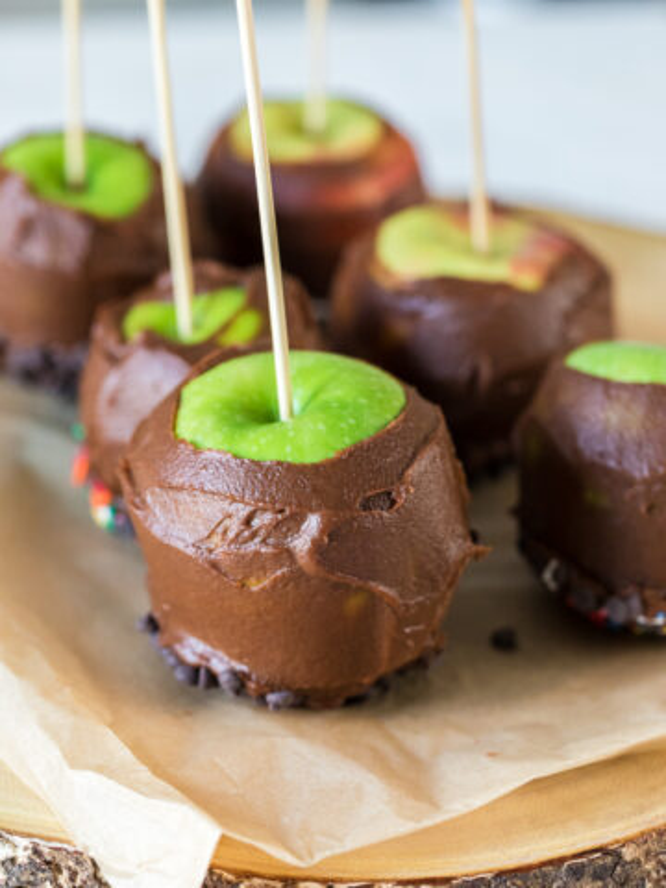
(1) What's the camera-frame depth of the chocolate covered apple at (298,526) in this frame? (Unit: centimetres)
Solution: 45.2 centimetres
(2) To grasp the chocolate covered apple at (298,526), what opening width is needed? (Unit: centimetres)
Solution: 8.3 centimetres
